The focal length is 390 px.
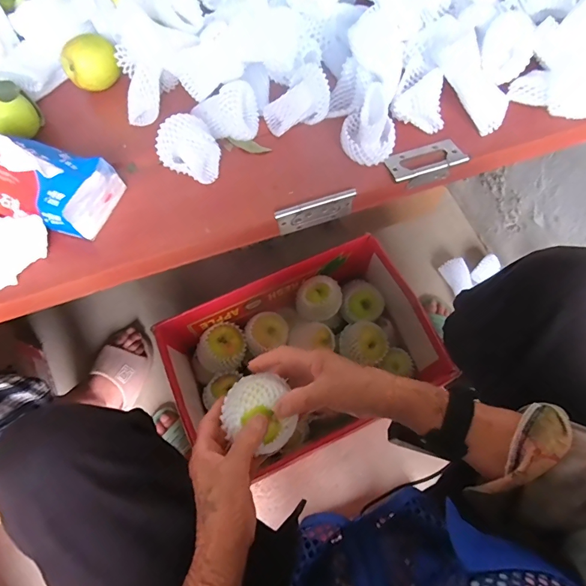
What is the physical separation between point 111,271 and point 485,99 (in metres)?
0.520

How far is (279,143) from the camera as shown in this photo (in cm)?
51.6

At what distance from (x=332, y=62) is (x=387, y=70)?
10.8 cm

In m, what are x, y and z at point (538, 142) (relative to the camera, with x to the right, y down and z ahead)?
(0.312, -0.191, 0.486)

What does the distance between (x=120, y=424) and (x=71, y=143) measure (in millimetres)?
394

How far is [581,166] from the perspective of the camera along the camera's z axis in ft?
1.875

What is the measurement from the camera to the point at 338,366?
377 millimetres

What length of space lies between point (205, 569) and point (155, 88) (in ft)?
1.708

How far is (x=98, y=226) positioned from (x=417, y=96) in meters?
0.417

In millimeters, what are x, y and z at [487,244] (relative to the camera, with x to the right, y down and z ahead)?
(435, -108, 857)

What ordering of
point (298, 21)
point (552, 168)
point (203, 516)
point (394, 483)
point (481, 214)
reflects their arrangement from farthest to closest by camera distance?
1. point (481, 214)
2. point (394, 483)
3. point (552, 168)
4. point (298, 21)
5. point (203, 516)

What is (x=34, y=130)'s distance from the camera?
1.713 ft

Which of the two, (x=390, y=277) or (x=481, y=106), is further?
(x=390, y=277)

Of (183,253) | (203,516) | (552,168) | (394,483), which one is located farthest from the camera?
(394,483)

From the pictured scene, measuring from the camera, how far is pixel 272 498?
2.329 feet

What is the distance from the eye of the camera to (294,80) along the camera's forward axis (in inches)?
19.17

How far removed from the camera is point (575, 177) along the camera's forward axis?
0.587 meters

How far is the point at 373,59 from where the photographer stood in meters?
0.470

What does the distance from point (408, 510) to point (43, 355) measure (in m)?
0.814

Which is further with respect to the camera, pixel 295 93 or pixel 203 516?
pixel 295 93

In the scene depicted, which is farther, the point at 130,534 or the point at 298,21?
the point at 298,21

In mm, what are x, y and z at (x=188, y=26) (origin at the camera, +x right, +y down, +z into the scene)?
(-133, -342, 497)

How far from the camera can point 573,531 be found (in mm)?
286
